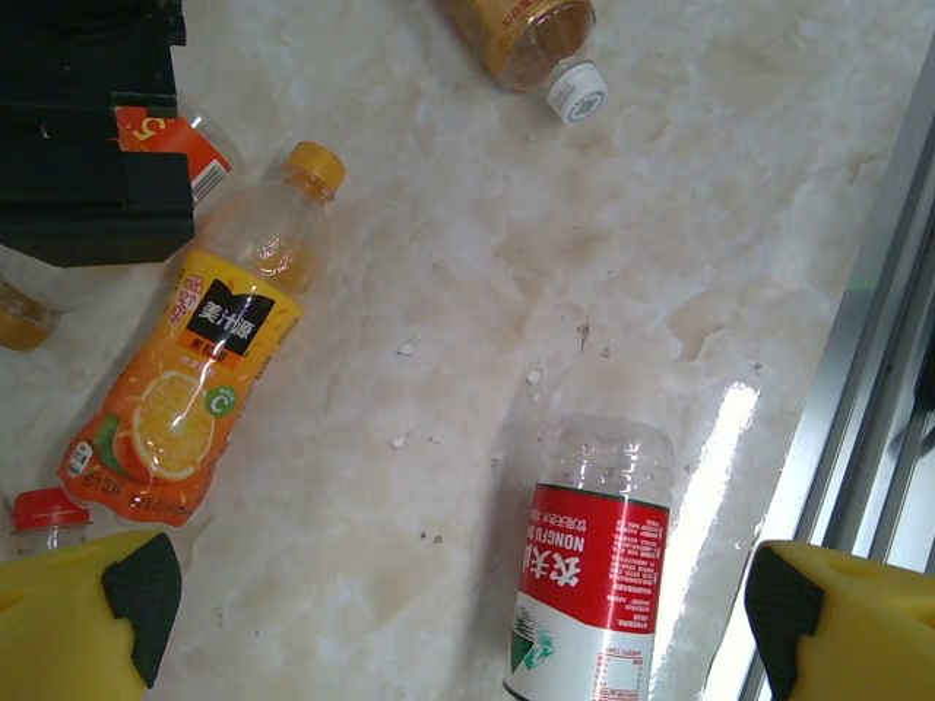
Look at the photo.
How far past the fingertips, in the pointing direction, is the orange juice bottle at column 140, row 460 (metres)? Approximately 0.13 m.
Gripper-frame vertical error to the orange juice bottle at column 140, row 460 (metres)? Move 0.08 m down.
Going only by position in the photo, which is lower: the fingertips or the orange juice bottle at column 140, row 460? In the photo, the fingertips appear lower than the orange juice bottle at column 140, row 460.
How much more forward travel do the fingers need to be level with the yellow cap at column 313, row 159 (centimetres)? 24 cm in the pointing direction.
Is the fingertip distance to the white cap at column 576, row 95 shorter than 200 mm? No.
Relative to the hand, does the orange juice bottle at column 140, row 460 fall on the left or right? Left!
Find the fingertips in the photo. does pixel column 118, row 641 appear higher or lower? In the photo, pixel column 118, row 641 appears lower than the fingertips.
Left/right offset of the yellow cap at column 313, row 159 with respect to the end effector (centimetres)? Just about 8 cm to the left.
